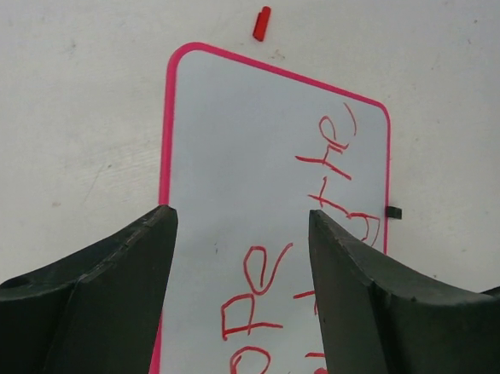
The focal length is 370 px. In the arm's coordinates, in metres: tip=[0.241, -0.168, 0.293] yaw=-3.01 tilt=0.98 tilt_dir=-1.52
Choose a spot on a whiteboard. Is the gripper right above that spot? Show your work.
Whiteboard: pixel (276, 148)
Spot straight below the gripper: (223, 211)
Error right in the picture ≈ 0.043 m
Error up in the picture ≈ 0.054 m
Picture right, in the arm's axes = (cos(yaw), sin(yaw)) = (cos(-3.01), sin(-3.01)) = (-0.991, -0.131)
Picture up, in the arm's axes = (-sin(yaw), cos(yaw)) = (0.131, -0.991)
Move = error right × picture right + error up × picture up = 0.043 × (-0.991, -0.131) + 0.054 × (0.131, -0.991) = (-0.036, -0.059) m
Target = tip + move = (0.241, -0.168) + (-0.036, -0.059) = (0.205, -0.227) m
Distance to move = √((-0.036)² + (-0.059)²) = 0.069 m
Lined up (within 0.02 m)? 0.069 ≥ 0.02, so no
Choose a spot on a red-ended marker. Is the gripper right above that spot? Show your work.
Red-ended marker: pixel (263, 18)
Spot straight below the gripper: (223, 211)
Error right in the picture ≈ 0.049 m
Error up in the picture ≈ 0.232 m
Picture right, in the arm's axes = (cos(yaw), sin(yaw)) = (cos(-3.01), sin(-3.01)) = (-0.991, -0.131)
Picture up, in the arm's axes = (-sin(yaw), cos(yaw)) = (0.131, -0.991)
Move = error right × picture right + error up × picture up = 0.049 × (-0.991, -0.131) + 0.232 × (0.131, -0.991) = (-0.018, -0.236) m
Target = tip + move = (0.241, -0.168) + (-0.018, -0.236) = (0.223, -0.404) m
Distance to move = √((-0.018)² + (-0.236)²) = 0.237 m
Lined up (within 0.02 m)? 0.237 ≥ 0.02, so no
